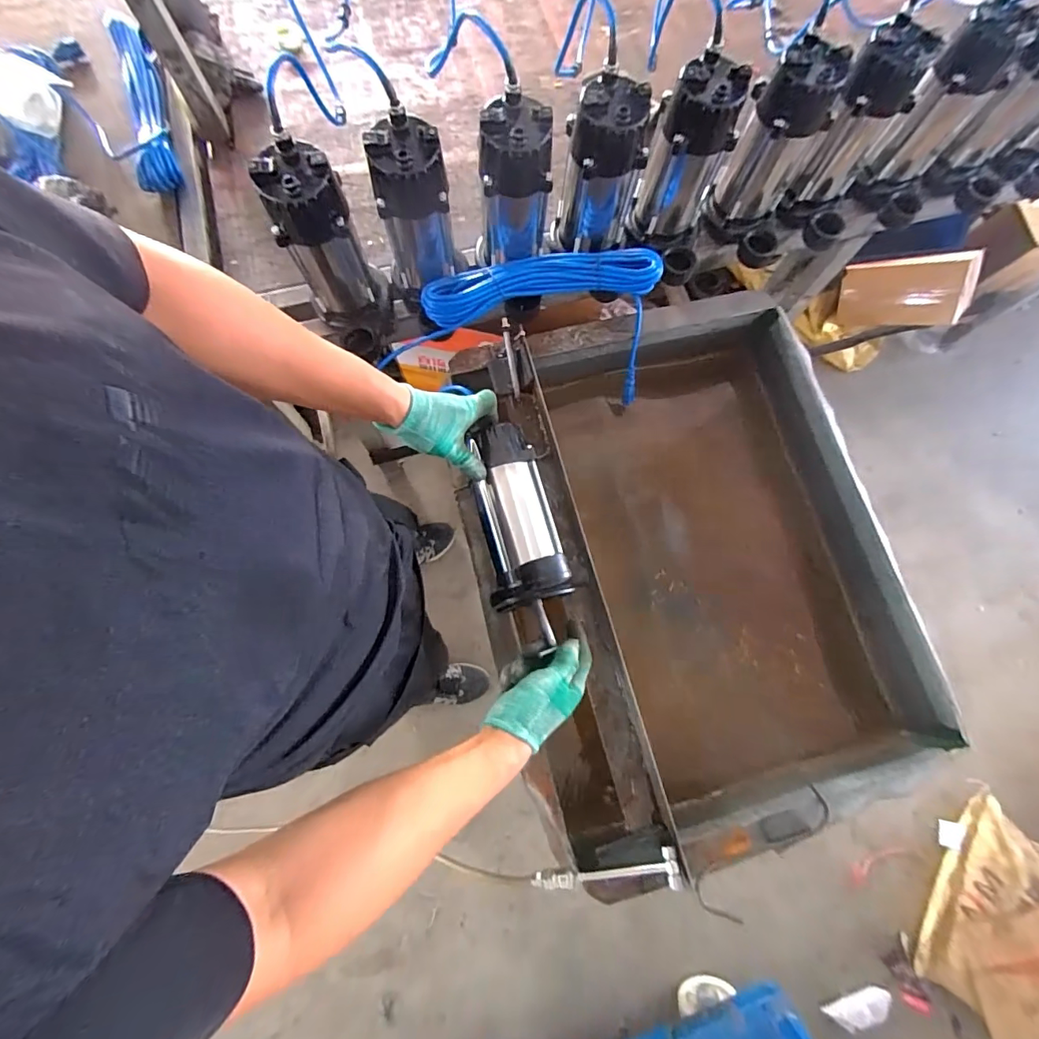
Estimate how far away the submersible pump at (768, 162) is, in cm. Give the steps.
Opposite edges: (819, 33), (735, 247)
True size ≈ 33.3 cm
Size in pixels = sqrt((819 - 735)^2 + (247 - 33)^2) = 230 px
Focal length ≈ 470 px
Depth = focal length * true size / size in pixels = 470 * 33.3 / 230 = 68.0 cm
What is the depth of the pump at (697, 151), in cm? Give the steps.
Opposite edges: (728, 57), (664, 279)
True size ≈ 32.8 cm
Size in pixels = sqrt((728 - 664)^2 + (279 - 57)^2) = 231 px
Depth = focal length * true size / size in pixels = 470 * 32.8 / 231 = 66.7 cm
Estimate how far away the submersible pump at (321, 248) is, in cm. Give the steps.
Opposite edges: (275, 137), (381, 357)
True size ≈ 33.5 cm
Size in pixels = sqrt((381 - 275)^2 + (357 - 137)^2) = 244 px
Depth = focal length * true size / size in pixels = 470 * 33.5 / 244 = 64.5 cm
